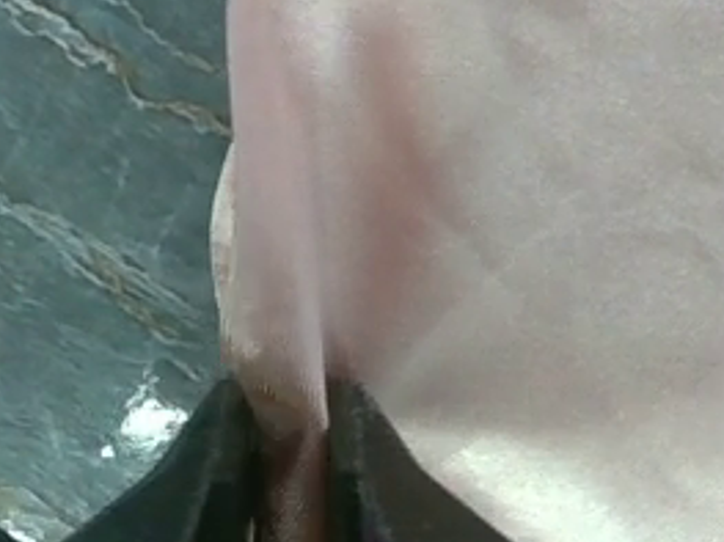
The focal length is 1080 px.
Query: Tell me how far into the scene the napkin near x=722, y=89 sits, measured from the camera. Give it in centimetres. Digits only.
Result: 13.4
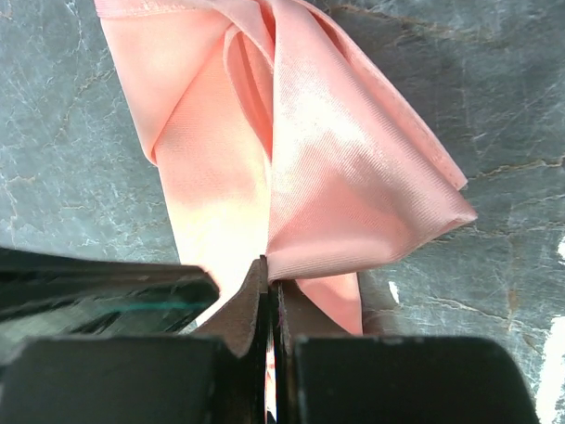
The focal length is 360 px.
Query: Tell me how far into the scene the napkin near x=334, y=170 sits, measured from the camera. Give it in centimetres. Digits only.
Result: 11.9
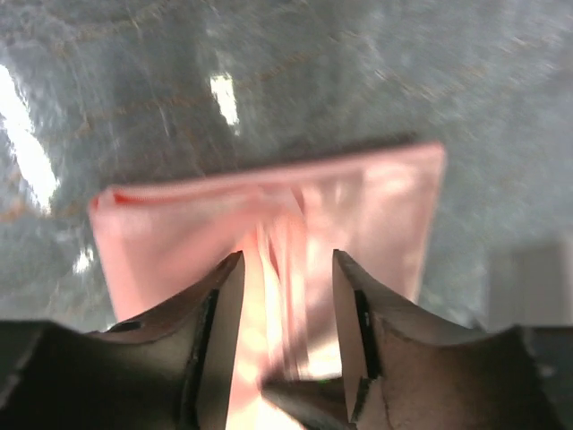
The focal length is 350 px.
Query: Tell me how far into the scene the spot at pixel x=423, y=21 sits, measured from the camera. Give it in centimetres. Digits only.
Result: 15.2
